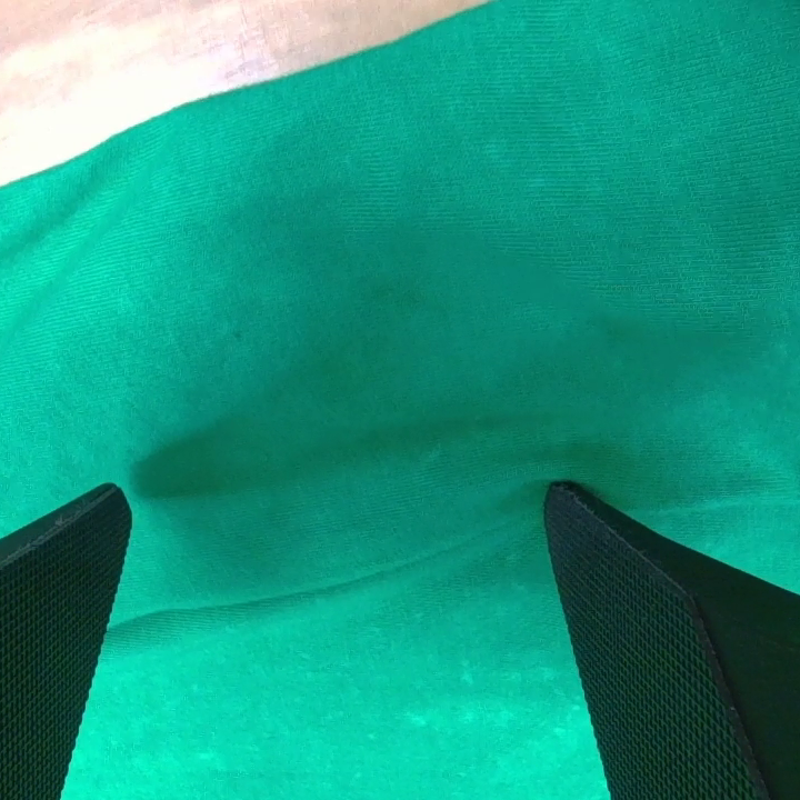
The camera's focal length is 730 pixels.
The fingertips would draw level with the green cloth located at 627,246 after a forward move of 0.024 metres.
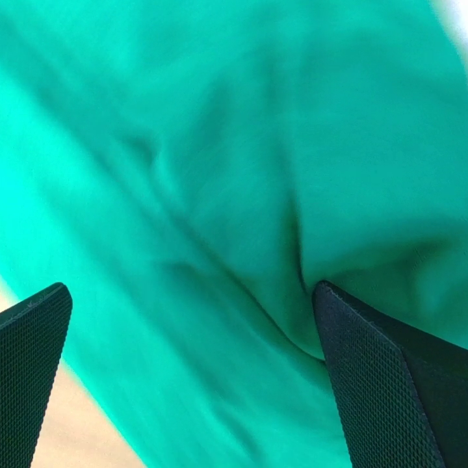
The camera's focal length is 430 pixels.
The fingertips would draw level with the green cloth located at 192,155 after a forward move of 0.043 metres.
